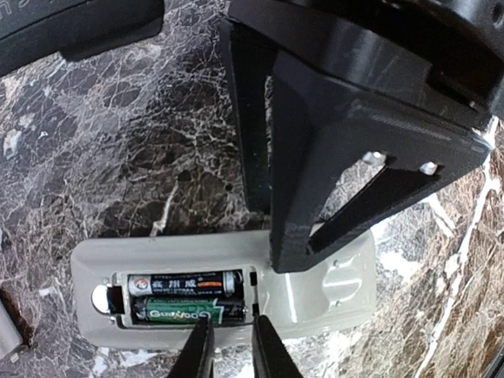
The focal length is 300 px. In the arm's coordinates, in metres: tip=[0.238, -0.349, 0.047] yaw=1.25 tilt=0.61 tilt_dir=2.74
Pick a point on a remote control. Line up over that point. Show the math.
Remote control: pixel (321, 286)
Going straight down, the gripper lands at: (229, 304)
Offset right in the picture ≈ 0.036 m
Offset up in the picture ≈ 0.010 m
Picture right, in the arm's axes = (cos(yaw), sin(yaw)) = (cos(1.25), sin(1.25)) = (0.315, 0.949)
Picture up, in the arm's axes = (-sin(yaw), cos(yaw)) = (-0.949, 0.315)
Move = offset right * picture right + offset up * picture up = 0.036 * (0.315, 0.949) + 0.010 * (-0.949, 0.315) = (0.002, 0.037) m
Target = tip + move = (0.238, -0.349) + (0.002, 0.037) = (0.240, -0.312) m
Length of the move = sqrt(0.002^2 + 0.037^2) = 0.037 m
Already lined up (within 0.02 m)? 0.037 >= 0.02, so no
